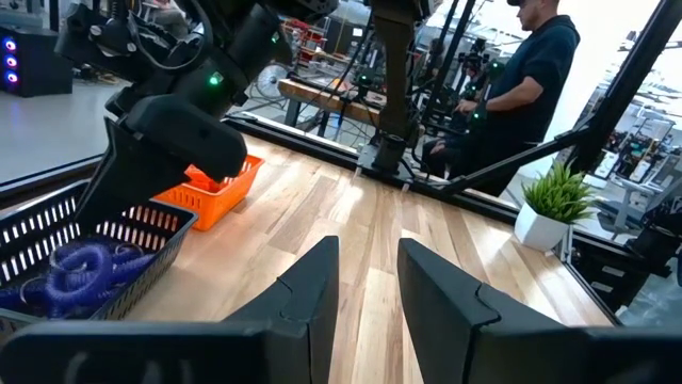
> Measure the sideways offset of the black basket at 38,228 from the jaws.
26.4 cm left.
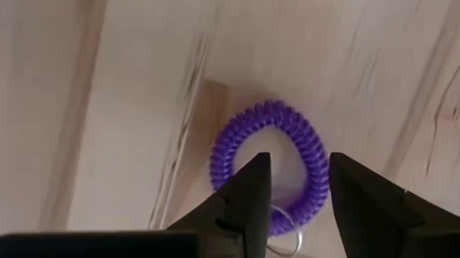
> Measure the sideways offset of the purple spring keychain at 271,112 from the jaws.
1.1 cm left.
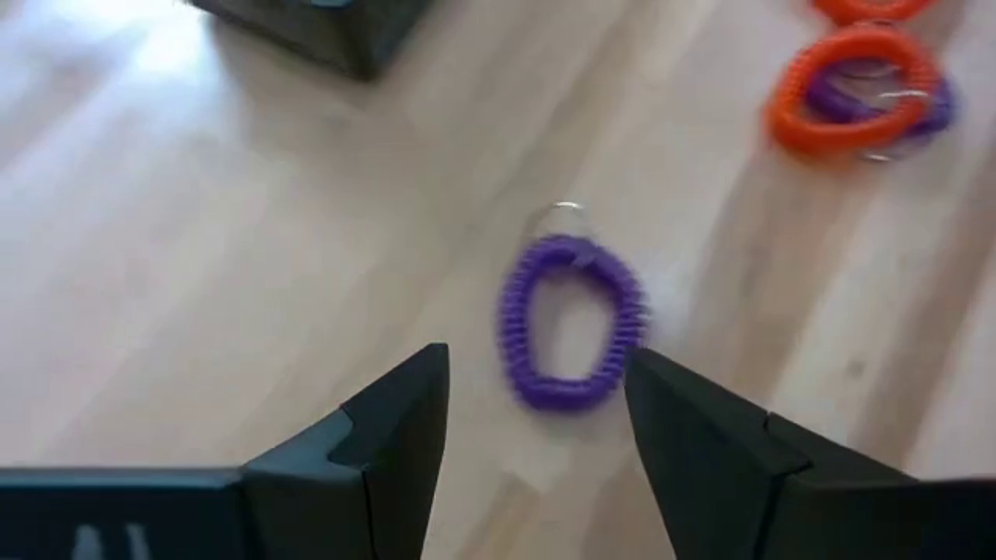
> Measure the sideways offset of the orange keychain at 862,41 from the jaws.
12.3 cm right.
